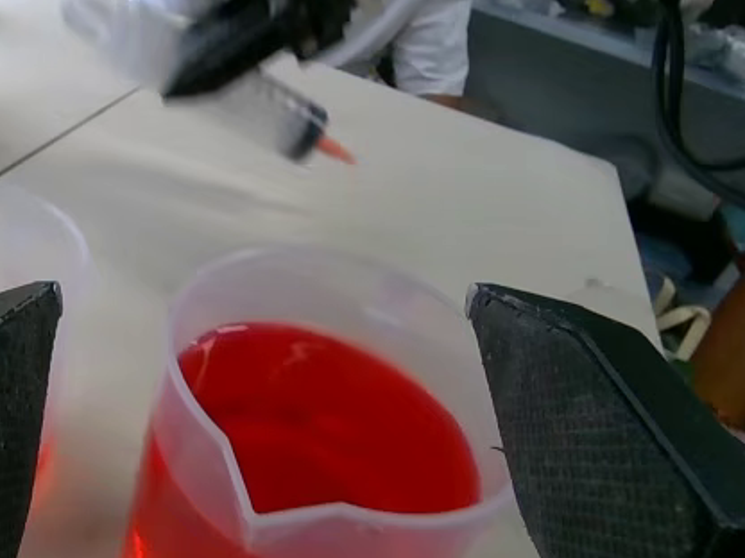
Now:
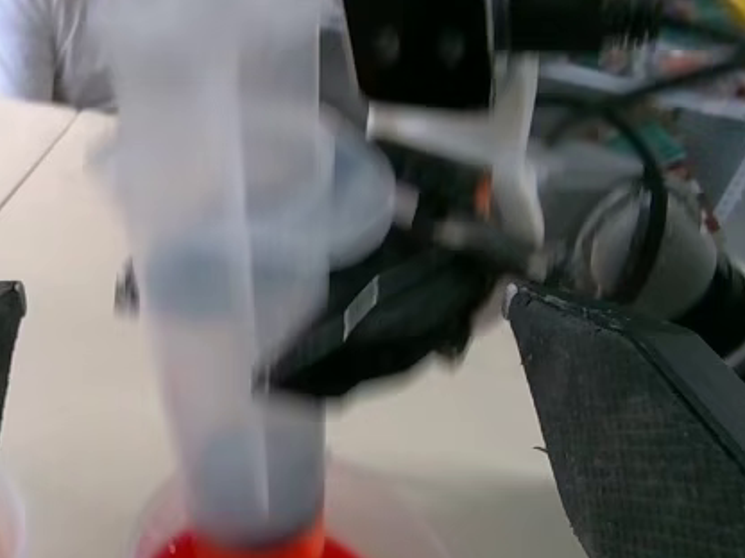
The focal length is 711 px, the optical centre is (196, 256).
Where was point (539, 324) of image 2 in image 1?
on the gripper
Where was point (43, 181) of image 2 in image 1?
hidden
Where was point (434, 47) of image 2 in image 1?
out of view
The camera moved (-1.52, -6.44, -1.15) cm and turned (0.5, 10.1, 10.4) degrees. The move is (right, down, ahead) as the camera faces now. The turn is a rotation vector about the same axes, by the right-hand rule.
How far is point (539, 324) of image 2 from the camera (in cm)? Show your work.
In image 1: it moves with the camera, so can't triangulate
Depth ~ 9.0 cm
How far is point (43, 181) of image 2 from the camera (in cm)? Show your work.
In image 1: hidden, so can't triangulate
Depth ~ 57.4 cm
